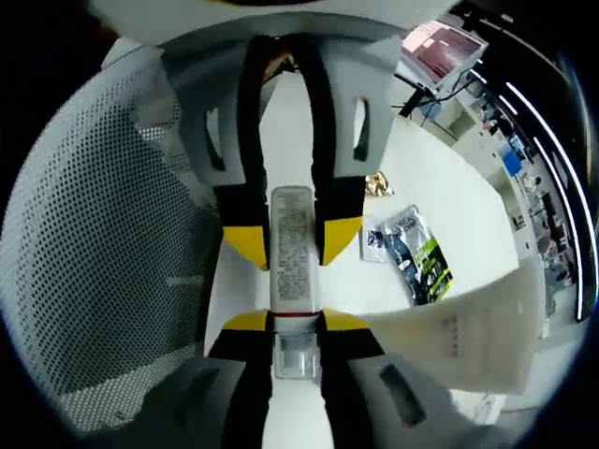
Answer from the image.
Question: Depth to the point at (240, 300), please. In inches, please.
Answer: Estimated at 6.8 inches.

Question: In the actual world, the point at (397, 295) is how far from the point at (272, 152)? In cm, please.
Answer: Straight line: 25.0 centimeters.

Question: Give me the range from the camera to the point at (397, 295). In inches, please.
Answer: Estimated at 8.6 inches.

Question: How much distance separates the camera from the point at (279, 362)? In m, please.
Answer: About 0.093 meters from the camera.

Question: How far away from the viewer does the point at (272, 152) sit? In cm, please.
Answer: 25.4 centimeters, roughly.

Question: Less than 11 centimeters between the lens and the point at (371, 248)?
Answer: No.

